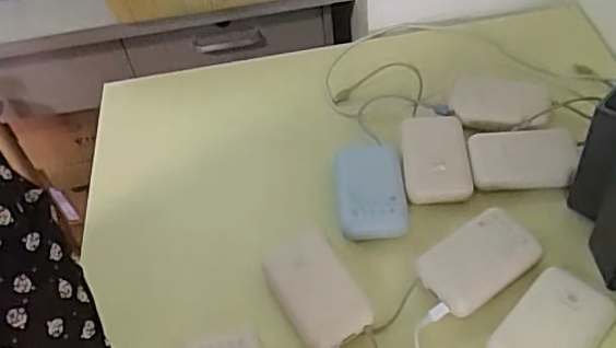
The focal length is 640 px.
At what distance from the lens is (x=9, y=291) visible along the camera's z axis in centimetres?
29.7

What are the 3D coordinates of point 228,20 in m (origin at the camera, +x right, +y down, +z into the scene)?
(-0.113, -0.219, 0.921)

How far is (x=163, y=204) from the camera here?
77.3 centimetres

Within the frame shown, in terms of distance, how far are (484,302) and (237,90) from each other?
1.296 feet

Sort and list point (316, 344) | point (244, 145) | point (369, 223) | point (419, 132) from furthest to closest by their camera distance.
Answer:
point (244, 145)
point (419, 132)
point (369, 223)
point (316, 344)

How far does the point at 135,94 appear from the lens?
2.600 ft

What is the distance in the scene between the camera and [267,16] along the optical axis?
926 mm

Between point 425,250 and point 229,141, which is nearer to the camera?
point 425,250

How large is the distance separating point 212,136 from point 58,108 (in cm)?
41.8

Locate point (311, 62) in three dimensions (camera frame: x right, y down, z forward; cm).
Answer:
(0.5, -13.4, 78.0)

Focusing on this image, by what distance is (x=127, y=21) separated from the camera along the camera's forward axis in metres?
0.905

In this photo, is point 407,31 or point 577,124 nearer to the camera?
point 577,124

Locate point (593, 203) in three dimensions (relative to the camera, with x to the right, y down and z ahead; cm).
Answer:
(24.5, 2.5, 55.3)

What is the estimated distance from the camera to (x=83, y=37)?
0.932 meters

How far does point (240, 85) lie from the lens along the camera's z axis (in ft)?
2.552

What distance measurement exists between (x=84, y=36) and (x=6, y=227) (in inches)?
27.67

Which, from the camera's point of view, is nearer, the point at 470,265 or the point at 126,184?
the point at 470,265

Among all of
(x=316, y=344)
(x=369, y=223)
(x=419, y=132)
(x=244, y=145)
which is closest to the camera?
(x=316, y=344)

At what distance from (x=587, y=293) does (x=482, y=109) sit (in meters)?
0.230

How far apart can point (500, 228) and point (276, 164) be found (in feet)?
0.924

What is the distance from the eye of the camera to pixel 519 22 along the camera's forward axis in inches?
31.39

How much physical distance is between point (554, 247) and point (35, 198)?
442 mm

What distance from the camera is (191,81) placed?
0.788 metres
